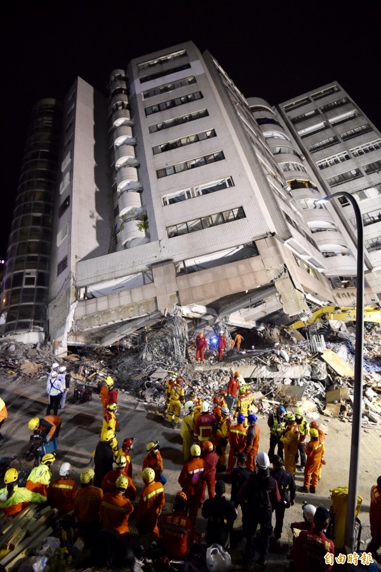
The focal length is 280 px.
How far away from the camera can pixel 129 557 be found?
400 cm

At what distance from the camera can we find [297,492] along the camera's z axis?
21.6ft

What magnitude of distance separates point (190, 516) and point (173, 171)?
21462mm

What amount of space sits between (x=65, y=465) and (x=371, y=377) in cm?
1411

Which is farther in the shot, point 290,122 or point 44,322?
point 290,122

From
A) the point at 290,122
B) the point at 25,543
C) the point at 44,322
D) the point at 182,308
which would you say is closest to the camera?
the point at 25,543

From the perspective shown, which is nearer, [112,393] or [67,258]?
[112,393]

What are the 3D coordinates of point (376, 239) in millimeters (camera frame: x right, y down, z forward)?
(18802, -4757, 28266)

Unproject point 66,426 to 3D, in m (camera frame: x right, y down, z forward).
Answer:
(-4.15, 4.72, 9.34)

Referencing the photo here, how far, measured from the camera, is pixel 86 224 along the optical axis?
22125 millimetres

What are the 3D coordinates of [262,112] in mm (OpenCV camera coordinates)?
(9599, -23088, 37188)

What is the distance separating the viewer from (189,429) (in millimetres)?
7629

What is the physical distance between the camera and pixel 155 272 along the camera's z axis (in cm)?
1770

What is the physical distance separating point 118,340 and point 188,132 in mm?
18071

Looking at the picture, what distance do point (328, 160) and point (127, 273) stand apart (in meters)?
30.2

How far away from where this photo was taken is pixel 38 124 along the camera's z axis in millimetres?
32688

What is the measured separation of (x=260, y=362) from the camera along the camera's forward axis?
14445 mm

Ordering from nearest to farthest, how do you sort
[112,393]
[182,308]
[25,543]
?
[25,543]
[112,393]
[182,308]

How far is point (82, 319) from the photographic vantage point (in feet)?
58.4

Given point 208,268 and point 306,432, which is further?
point 208,268

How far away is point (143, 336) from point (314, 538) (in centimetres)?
1541

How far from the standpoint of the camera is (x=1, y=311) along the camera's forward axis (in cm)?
2252

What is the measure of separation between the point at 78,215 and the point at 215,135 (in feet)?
42.6
